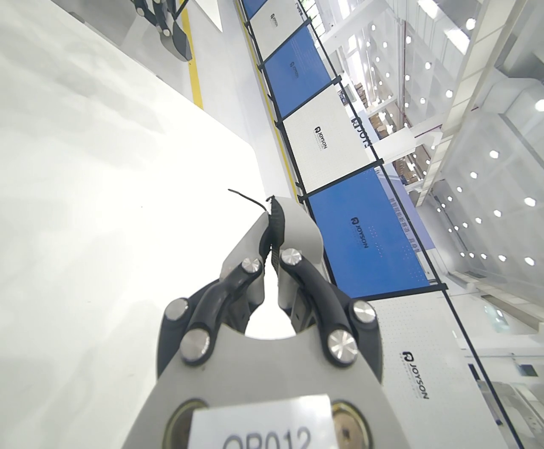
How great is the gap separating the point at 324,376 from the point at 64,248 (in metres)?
0.320

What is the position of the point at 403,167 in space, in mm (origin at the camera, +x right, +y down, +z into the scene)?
(3073, -1123, 4932)

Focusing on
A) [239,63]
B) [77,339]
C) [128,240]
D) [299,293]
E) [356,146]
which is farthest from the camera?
[239,63]

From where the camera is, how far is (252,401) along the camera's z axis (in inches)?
1.82

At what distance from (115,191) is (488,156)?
16.691ft

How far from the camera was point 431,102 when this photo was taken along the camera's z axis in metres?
3.789

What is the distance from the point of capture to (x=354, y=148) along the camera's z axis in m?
1.943

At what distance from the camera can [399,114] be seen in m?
4.691

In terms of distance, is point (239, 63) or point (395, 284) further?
point (239, 63)

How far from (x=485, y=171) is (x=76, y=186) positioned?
211.90 inches

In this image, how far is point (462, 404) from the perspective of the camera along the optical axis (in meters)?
1.133

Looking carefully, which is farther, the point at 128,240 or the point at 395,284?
the point at 395,284

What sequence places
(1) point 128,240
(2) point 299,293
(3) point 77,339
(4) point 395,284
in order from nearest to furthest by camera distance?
1. (2) point 299,293
2. (3) point 77,339
3. (1) point 128,240
4. (4) point 395,284

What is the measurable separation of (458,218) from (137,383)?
679.9 cm

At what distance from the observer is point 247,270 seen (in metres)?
0.080

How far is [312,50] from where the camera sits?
2341mm

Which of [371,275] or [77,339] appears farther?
[371,275]

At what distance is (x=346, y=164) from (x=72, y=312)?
2049mm

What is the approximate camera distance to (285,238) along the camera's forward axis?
0.102 metres

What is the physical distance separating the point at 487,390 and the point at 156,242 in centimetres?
190.3

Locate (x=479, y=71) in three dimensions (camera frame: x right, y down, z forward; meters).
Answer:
(2.607, -1.870, 2.543)

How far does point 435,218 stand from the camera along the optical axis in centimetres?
531.9

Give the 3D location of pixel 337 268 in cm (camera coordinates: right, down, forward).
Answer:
(51.7, 58.2, 187.7)
